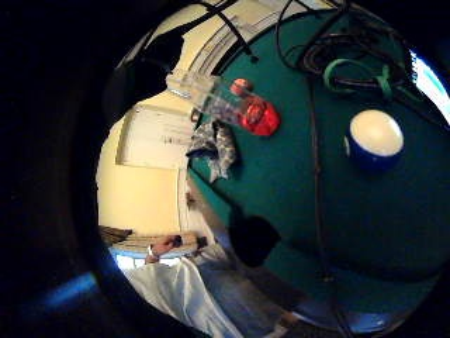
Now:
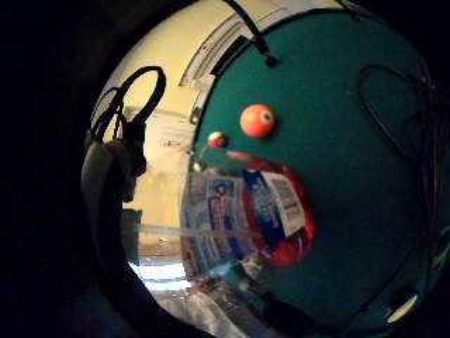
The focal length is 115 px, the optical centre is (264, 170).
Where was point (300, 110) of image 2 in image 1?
[261, 77]
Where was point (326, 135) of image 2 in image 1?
[269, 80]
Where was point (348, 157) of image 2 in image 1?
[277, 83]
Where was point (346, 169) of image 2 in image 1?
[277, 87]
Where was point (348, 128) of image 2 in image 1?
[278, 73]
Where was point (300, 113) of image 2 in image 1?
[260, 78]
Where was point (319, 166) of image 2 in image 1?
[266, 93]
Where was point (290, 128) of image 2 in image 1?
[255, 86]
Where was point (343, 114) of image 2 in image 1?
[277, 69]
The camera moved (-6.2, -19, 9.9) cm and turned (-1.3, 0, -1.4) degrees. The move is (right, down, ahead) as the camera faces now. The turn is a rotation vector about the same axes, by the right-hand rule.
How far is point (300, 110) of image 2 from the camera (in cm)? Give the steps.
Match in image 1: (261, 77)
Lens distortion: too large to triangulate
Depth by eye: about 16.8 cm
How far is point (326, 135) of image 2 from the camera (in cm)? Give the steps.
Match in image 1: (269, 80)
Lens distortion: too large to triangulate
Depth by eye: about 13.3 cm
